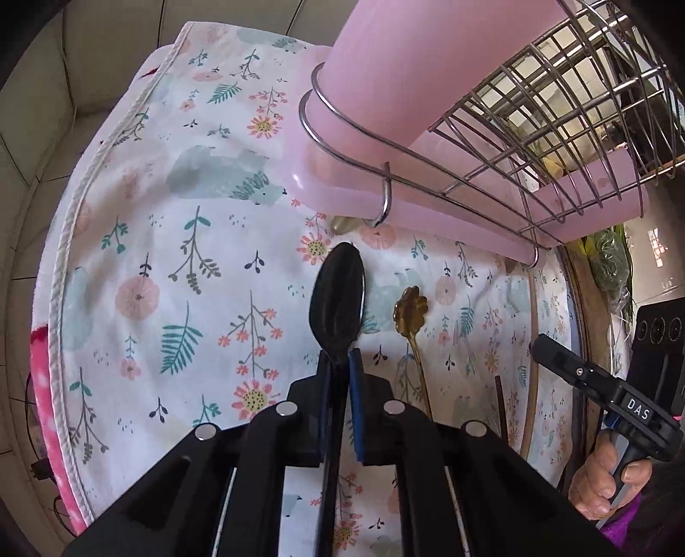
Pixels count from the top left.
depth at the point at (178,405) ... 3.6in
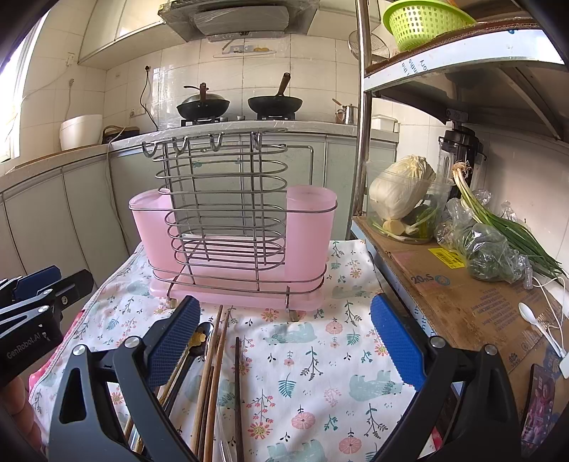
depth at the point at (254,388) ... 7.6in
